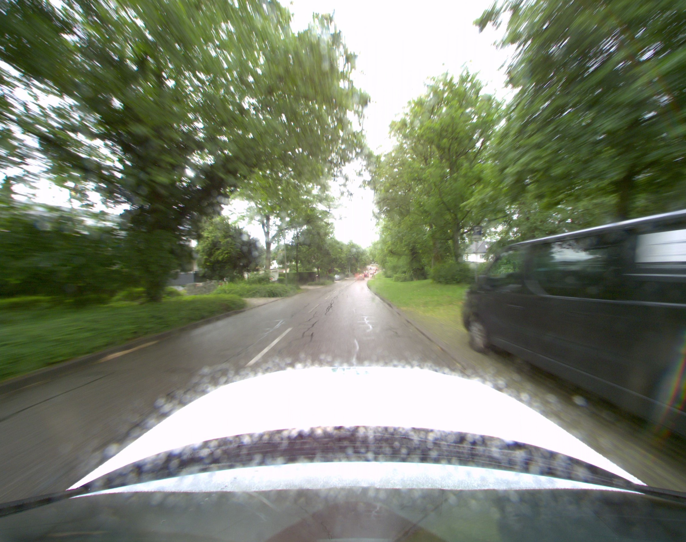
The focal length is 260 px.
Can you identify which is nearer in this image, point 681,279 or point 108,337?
point 681,279

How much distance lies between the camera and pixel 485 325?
437 centimetres

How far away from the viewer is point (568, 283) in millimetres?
2692

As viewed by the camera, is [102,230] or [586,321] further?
[102,230]

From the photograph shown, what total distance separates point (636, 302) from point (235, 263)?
102 ft

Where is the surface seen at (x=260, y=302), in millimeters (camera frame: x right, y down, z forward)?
(-5477, 2046, 16172)

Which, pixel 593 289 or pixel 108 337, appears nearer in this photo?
pixel 593 289

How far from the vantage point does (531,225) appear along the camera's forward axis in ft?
73.5

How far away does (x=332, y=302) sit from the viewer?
13762 mm

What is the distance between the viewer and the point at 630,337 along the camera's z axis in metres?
2.12

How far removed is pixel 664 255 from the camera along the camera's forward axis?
1885mm

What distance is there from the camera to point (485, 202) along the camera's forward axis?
915cm

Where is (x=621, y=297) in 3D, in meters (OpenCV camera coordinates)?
(2.33, 0.24, 2.18)

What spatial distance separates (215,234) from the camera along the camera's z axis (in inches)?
956

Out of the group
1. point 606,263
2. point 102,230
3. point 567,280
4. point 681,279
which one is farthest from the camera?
point 102,230

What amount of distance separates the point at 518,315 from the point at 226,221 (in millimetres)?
25461

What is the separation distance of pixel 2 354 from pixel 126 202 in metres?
8.21

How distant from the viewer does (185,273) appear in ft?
38.0

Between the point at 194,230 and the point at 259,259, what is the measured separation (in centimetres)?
1998

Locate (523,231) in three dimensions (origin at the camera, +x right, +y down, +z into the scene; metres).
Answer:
(19.97, -4.24, 29.24)

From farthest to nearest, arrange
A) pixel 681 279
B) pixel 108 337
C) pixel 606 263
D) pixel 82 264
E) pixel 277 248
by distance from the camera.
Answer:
pixel 277 248 → pixel 82 264 → pixel 108 337 → pixel 606 263 → pixel 681 279

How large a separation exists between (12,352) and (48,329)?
1.26 meters

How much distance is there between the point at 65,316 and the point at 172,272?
4.43 m
